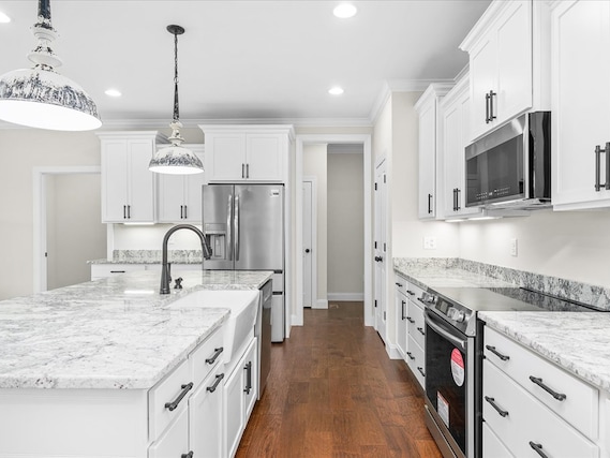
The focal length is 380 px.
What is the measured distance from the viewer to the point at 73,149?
5.39 meters

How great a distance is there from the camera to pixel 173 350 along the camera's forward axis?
3.98ft

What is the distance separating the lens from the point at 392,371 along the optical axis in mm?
3484

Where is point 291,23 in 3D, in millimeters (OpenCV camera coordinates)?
(-99, -1490, 2789)

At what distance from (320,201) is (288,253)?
1987 mm

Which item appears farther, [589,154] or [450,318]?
[450,318]

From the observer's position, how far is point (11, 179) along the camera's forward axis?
5.43m

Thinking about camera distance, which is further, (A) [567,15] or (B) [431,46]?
(B) [431,46]

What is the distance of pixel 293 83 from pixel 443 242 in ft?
7.25

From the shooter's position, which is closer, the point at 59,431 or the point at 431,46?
the point at 59,431

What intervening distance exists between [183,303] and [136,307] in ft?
1.58

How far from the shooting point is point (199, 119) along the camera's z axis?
204 inches

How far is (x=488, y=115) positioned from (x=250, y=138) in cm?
305

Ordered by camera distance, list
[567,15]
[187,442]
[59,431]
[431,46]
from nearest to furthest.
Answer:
[59,431] → [187,442] → [567,15] → [431,46]

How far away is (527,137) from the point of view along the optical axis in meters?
1.73

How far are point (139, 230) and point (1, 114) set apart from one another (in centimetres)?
401

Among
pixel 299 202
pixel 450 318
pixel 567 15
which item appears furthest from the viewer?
pixel 299 202

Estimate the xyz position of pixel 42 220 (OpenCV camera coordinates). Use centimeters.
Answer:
(-365, -12, 547)

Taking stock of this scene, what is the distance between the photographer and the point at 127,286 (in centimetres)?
251

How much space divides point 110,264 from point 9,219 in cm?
178

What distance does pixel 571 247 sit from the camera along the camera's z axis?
2.06 meters

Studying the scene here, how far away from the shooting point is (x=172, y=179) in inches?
197

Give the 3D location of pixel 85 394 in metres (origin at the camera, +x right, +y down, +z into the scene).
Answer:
(-0.57, 0.43, 1.02)
